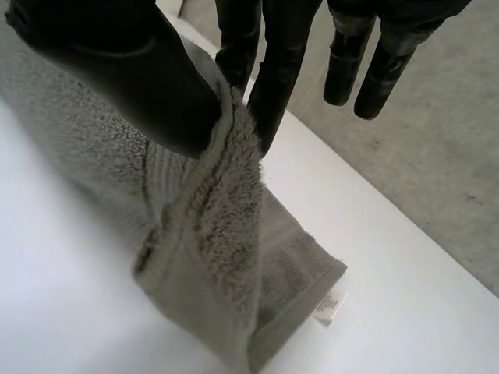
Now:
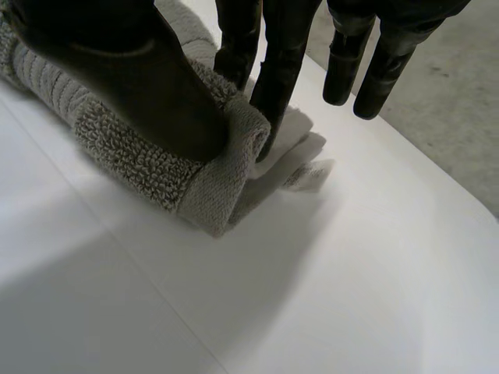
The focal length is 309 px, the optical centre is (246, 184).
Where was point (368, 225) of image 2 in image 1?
[402, 347]
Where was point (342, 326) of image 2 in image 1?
out of view
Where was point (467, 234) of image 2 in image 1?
out of view
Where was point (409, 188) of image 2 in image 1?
[445, 308]
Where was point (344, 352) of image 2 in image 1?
out of view
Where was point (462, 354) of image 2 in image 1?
out of view
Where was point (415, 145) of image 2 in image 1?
[456, 259]
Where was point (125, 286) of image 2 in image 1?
out of view
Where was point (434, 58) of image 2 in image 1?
[469, 188]
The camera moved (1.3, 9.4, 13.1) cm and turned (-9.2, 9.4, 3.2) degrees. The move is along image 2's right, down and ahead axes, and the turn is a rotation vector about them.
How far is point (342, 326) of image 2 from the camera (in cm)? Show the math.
Match in image 1: out of view, so can't triangulate
Estimated depth ~ 25.2 cm
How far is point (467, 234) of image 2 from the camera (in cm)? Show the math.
Match in image 1: out of view, so can't triangulate
Estimated depth ~ 42.8 cm
